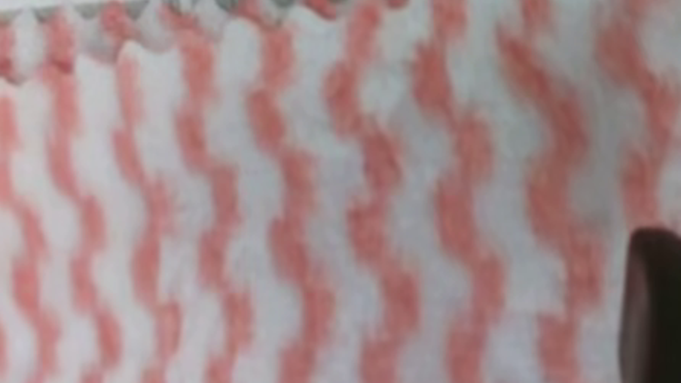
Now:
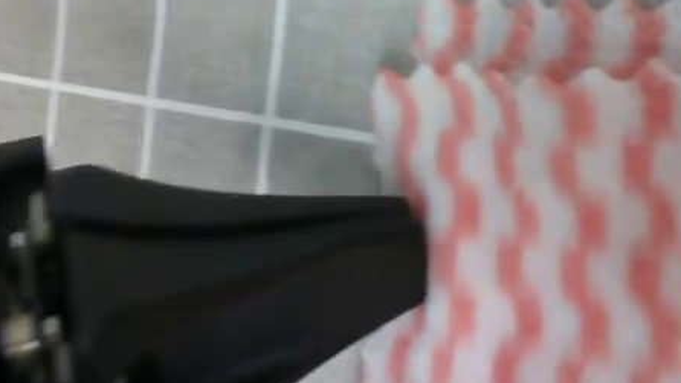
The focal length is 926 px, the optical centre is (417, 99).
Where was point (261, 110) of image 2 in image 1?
out of view
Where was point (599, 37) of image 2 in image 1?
out of view
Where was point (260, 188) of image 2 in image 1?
out of view
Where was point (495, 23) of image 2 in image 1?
out of view
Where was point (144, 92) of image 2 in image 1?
out of view
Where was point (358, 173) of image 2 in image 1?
out of view
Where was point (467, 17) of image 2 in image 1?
out of view
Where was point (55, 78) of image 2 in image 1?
out of view
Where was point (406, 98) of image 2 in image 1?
out of view
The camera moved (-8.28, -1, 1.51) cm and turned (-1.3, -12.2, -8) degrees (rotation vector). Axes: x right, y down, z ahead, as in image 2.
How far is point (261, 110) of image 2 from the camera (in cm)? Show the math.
In image 1: out of view, so can't triangulate
Depth by eye ≈ 24.4 cm
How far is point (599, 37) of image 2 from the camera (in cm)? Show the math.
In image 1: out of view, so can't triangulate
Depth by eye ≈ 18.7 cm
